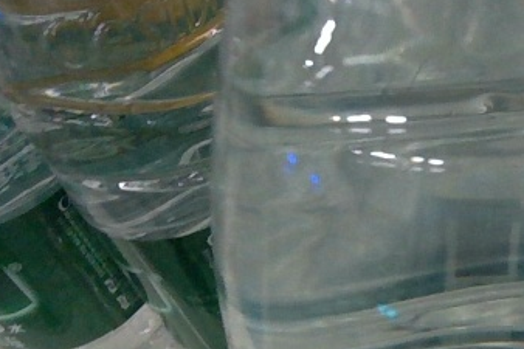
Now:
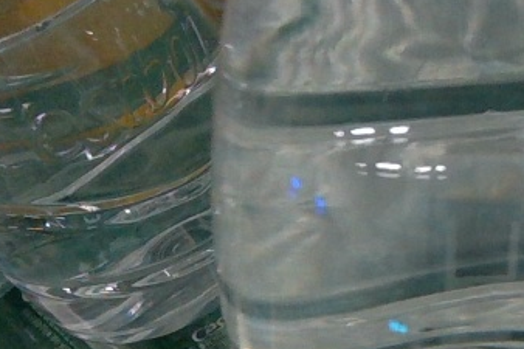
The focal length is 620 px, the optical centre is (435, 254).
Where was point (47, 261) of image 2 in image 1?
[91, 160]
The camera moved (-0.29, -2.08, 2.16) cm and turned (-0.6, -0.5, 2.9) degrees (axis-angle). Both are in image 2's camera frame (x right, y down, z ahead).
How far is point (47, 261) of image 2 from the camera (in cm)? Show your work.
Same point in image 1: (91, 160)
Lens distortion: small
With the camera's turn undone = (91, 160) rotated by (0.6, 0.5, -2.9) degrees = (93, 171)
Parallax in y = 171 - 261 = -90 px
Pixels from centre = 171 - 254 = -83 px
Depth = (focal length * move down - pixels from centre * move ahead) / parallax = (620 * (-2.08) - (-83) * 2.16) / (-90) = (-1289.6 - (-179.28)) / (-90) = -1110.32 / (-90) = 12.3 cm
